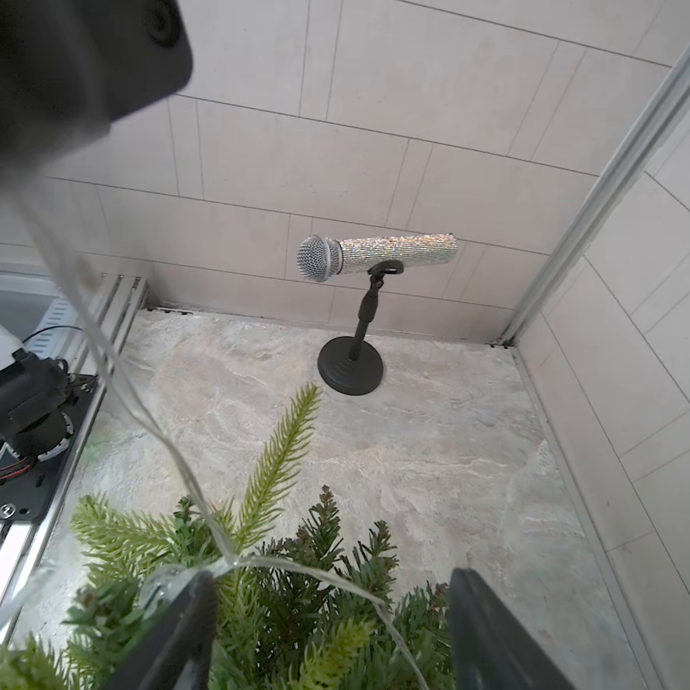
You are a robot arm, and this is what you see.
Operator: Are you pointing at the glittery silver microphone at column 327, row 257 closely enough that the miss is under 3 cm? Return a boolean.
Robot: true
Operator: How far ahead, along the approach direction, is the glittery silver microphone at column 327, row 257 from the gripper fingers?
Robot: about 39.8 cm
